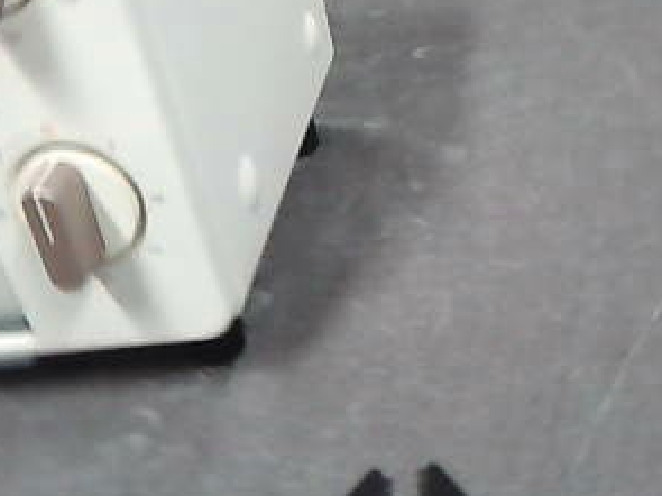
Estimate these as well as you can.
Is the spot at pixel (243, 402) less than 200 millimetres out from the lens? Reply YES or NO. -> NO.
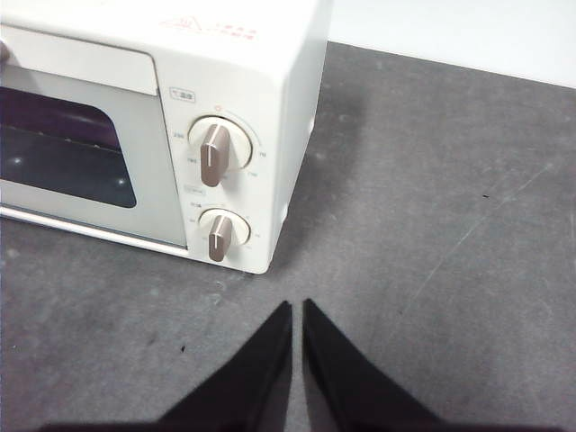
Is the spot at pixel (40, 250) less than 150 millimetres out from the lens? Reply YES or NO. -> NO.
